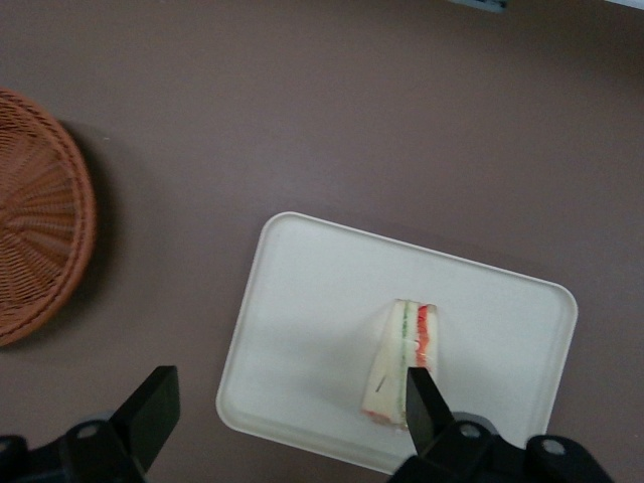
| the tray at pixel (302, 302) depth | 46 cm |
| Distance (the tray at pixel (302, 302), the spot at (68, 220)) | 29 cm |
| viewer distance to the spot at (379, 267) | 46 cm |
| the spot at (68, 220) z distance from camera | 46 cm |
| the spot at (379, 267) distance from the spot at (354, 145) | 15 cm |
